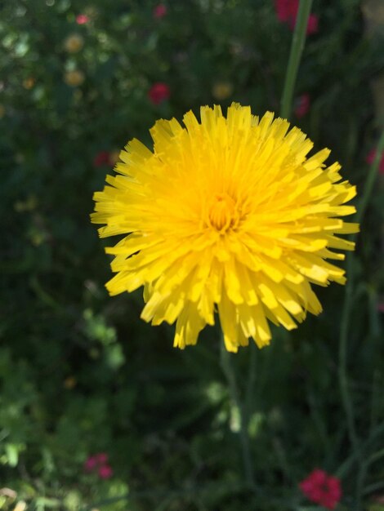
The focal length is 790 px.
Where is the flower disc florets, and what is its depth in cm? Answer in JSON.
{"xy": [225, 224], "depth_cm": 12.7}
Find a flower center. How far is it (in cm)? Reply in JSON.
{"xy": [222, 212], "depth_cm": 12.7}
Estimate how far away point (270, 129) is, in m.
0.129
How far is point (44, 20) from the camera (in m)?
0.191
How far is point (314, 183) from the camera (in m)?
0.126
